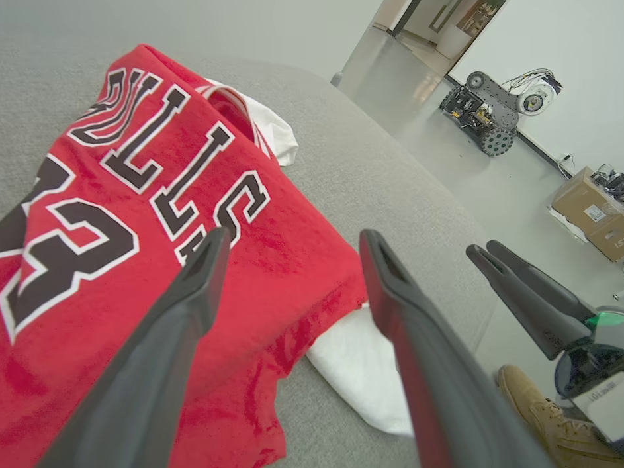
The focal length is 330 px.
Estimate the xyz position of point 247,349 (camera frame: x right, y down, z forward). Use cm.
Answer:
(-3.0, 5.3, 14.7)

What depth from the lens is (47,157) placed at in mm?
154

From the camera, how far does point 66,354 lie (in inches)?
4.52

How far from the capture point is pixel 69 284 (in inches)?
4.93

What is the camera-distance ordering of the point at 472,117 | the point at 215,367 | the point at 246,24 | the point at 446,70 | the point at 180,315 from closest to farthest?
the point at 180,315 → the point at 215,367 → the point at 246,24 → the point at 472,117 → the point at 446,70

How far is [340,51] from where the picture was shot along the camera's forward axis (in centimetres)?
103.1

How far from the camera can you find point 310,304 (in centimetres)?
16.9

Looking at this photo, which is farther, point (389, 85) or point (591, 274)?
point (389, 85)

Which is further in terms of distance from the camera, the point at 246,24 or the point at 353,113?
the point at 246,24

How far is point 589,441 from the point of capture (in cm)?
66.2

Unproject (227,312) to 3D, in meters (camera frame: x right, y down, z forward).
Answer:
(-0.040, 0.037, 0.151)

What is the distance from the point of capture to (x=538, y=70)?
218.7cm

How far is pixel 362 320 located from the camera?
9.75 inches

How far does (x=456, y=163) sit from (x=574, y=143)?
1921 mm

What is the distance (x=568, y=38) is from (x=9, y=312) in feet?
13.102

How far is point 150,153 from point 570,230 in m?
2.667

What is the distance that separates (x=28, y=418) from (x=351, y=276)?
157 millimetres

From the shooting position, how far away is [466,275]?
1.289 feet

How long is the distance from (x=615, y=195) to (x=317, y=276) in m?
3.001

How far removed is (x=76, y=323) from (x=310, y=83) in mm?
503

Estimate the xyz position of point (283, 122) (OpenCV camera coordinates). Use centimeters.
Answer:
(-2.6, -10.5, 29.9)

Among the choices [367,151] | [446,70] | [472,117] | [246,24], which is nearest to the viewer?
[367,151]

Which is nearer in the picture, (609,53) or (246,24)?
(246,24)
